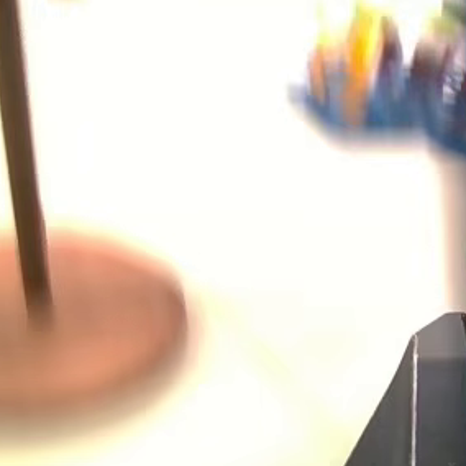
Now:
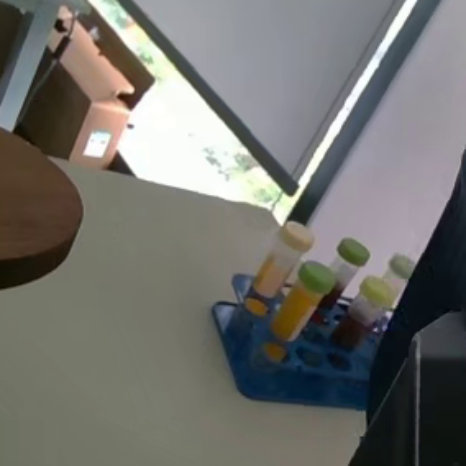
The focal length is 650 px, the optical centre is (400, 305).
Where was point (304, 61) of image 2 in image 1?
out of view
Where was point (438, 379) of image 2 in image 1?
on the gripper
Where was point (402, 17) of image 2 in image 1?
out of view
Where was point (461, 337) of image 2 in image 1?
on the gripper
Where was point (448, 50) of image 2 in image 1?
out of view
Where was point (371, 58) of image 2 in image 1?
out of view
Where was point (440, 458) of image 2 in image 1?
on the gripper
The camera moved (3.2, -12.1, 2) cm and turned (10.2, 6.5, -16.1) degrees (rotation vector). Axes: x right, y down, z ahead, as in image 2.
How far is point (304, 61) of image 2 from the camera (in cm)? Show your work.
In image 1: out of view, so can't triangulate
Depth by eye ≈ 105.2 cm
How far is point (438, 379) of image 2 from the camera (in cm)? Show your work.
In image 1: it moves with the camera, so can't triangulate
Depth by eye ≈ 7.2 cm
